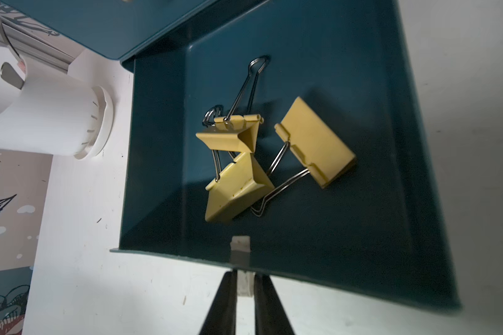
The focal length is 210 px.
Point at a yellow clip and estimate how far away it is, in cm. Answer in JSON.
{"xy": [317, 147], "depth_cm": 12.7}
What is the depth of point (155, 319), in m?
0.209
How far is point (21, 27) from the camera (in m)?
0.467
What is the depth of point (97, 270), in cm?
28.4
